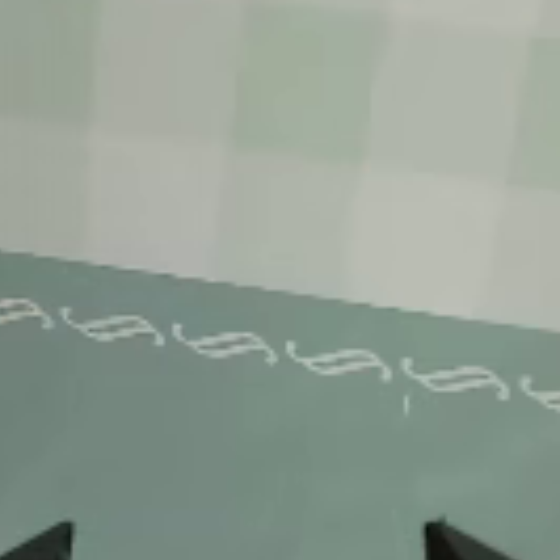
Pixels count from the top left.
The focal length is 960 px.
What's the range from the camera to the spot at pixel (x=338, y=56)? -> 0.277 m.
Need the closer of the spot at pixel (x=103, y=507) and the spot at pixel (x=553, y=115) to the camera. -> The spot at pixel (x=553, y=115).
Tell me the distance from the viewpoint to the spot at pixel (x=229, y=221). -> 0.292 m.
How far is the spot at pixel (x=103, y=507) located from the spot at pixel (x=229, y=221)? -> 0.109 m.
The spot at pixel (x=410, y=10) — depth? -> 0.272 m.
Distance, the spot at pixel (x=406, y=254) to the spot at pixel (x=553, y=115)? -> 0.056 m.
